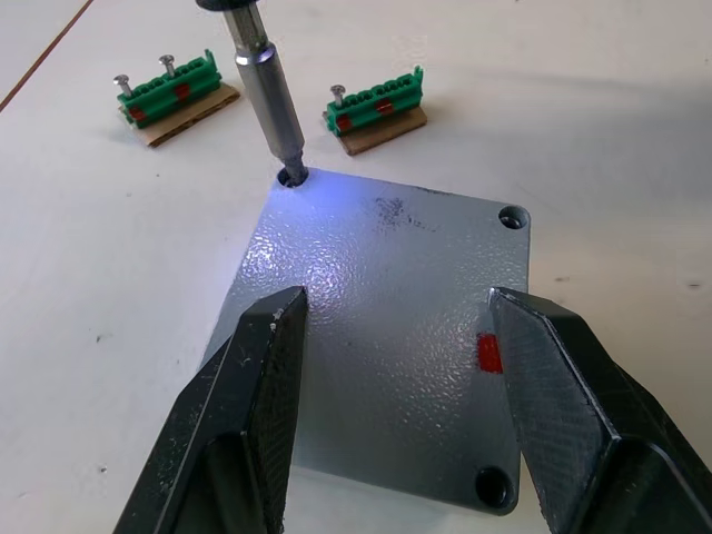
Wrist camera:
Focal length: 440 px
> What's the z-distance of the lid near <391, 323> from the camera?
9.8 centimeters
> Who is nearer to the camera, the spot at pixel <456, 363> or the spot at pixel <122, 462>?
the spot at pixel <456, 363>
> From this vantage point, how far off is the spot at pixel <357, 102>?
19.4 centimeters
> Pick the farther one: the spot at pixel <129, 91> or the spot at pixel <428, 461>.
the spot at pixel <129, 91>
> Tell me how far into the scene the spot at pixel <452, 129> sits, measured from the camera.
20.8 centimeters
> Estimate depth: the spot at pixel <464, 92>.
21.9 centimeters
